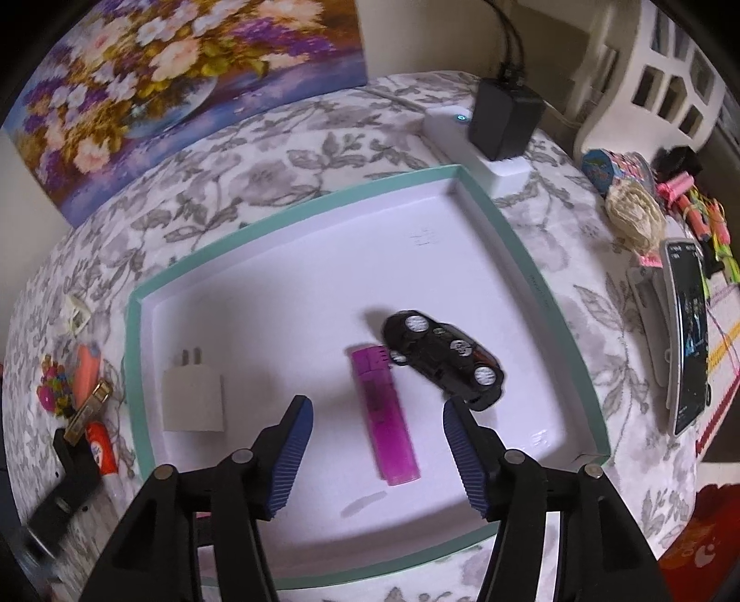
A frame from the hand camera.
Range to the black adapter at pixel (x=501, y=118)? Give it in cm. 15.0
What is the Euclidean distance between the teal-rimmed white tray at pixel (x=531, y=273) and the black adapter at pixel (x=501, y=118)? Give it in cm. 11.8
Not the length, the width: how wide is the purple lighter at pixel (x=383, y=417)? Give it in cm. 2.3
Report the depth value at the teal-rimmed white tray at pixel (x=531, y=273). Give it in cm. 16.2
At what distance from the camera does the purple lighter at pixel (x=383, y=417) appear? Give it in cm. 15.3
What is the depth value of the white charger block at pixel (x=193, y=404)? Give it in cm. 14.3
